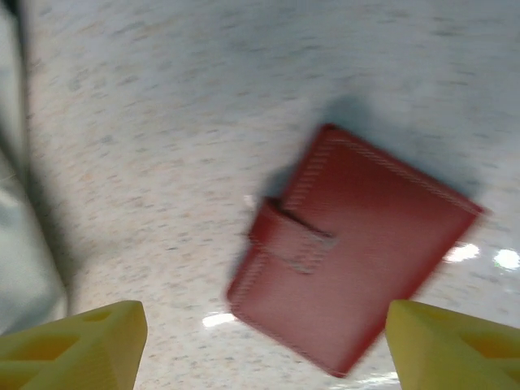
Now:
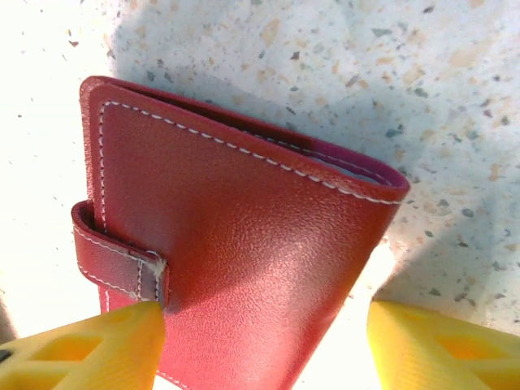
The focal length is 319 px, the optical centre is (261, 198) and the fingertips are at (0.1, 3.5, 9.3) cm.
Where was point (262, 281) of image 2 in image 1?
[398, 255]
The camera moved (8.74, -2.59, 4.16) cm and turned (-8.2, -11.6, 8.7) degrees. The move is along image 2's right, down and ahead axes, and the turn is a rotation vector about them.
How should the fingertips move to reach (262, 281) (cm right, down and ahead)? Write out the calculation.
Match in image 1: (398, 255)
Lens distortion: small
Corrected for the turn = (398, 255) rotated by (8.2, 11.6, -8.7) degrees = (485, 184)
Shift in x = 485 - 262 = 223 px
Pixels from centre = 485 - 261 = 224 px
Depth = (focal length * move right - pixels from centre * move ahead) / shift = (319 * 8.74 - 224 * 4.16) / 223 = (2788.06 - 931.84) / 223 = 1856.22 / 223 = 8.3 cm
Right of the camera = (x - centre x) * depth / focal length = (262 - 261) * 8.3 / 319 = 0.0 cm
Down from the camera = (y - centre y) * depth / focal length = (281 - 198) * 8.3 / 319 = 2.2 cm
Offset = (right, down, depth) - fingertips = (0.0, 2.2, 8.3) - (0.1, 3.5, 9.3) = (-0.1, -1.3, -1.0) cm
Would the fingertips close on that exact spot? maybe
